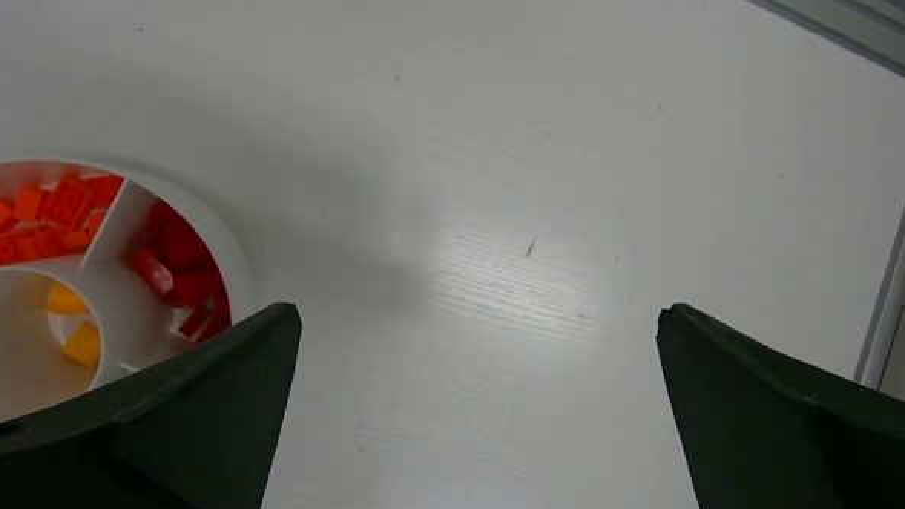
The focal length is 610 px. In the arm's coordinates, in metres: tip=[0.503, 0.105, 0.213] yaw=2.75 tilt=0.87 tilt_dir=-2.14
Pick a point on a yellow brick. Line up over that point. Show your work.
Yellow brick: pixel (83, 345)
Going straight down, the gripper lands at: (403, 262)
Error right in the image ≈ -0.161 m
Error up in the image ≈ -0.037 m
Image right, in the arm's axes = (cos(yaw), sin(yaw)) = (cos(2.75), sin(2.75)) = (-0.924, 0.382)
Image up, in the arm's axes = (-sin(yaw), cos(yaw)) = (-0.382, -0.924)
Move = error right × image right + error up × image up = -0.161 × (-0.924, 0.382) + (-0.037) × (-0.382, -0.924) = (0.163, -0.027) m
Target = tip + move = (0.503, 0.105) + (0.163, -0.027) = (0.666, 0.078) m
Distance to move = √(0.163² + (-0.027)²) = 0.165 m
Lined up before moving (within 0.02 m)? 0.165 ≥ 0.02, so no
